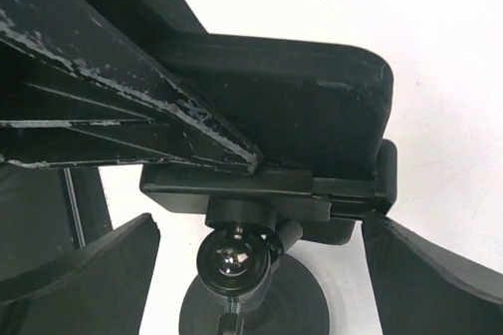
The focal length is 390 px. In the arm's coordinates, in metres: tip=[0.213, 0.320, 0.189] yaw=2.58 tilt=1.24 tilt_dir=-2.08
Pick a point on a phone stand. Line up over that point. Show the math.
Phone stand: at (254, 331)
Where the gripper would land: (260, 222)
Error right in the image ≈ -0.028 m
Error up in the image ≈ -0.044 m
Image right, in the arm's axes = (cos(yaw), sin(yaw)) = (cos(2.58), sin(2.58)) = (-0.846, 0.533)
Image up, in the arm's axes = (-sin(yaw), cos(yaw)) = (-0.533, -0.846)
Move = error right * image right + error up * image up = -0.028 * (-0.846, 0.533) + (-0.044) * (-0.533, -0.846) = (0.047, 0.022) m
New position = tip + move = (0.213, 0.320) + (0.047, 0.022) = (0.260, 0.342) m
Distance to move = sqrt(0.047^2 + 0.022^2) = 0.052 m
Lined up to begin with (within 0.02 m)? 0.052 >= 0.02, so no
